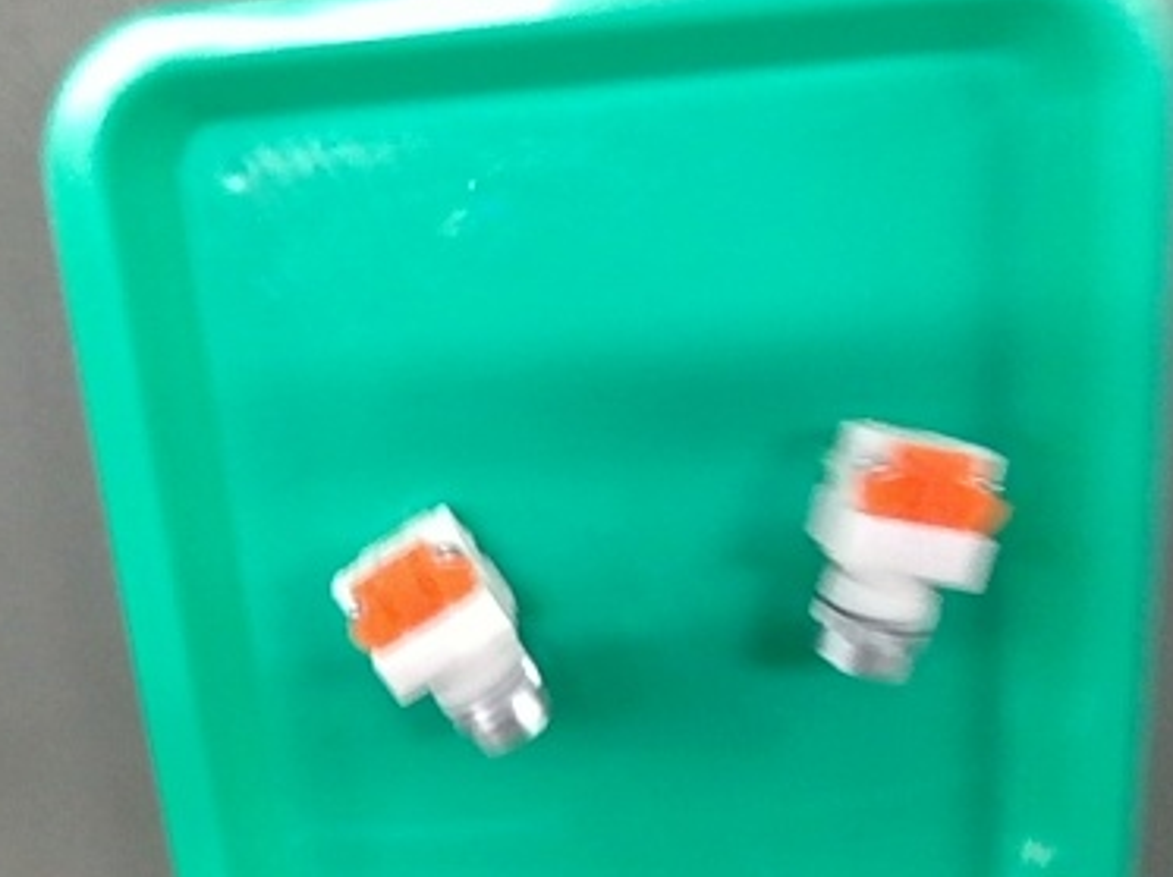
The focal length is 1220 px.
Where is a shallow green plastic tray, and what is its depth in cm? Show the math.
Location: (555, 249)
Edges: (126, 610), (1156, 516)
Apparent size = √((1156 - 126)² + (610 - 516)²) = 1034 px
Actual size ≈ 26.2 cm
Depth = focal length × actual size / apparent size = 1220 × 26.2 / 1034 = 30.9 cm
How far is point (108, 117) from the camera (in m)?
0.279
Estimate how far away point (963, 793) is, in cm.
35.9
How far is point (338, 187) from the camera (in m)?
0.310
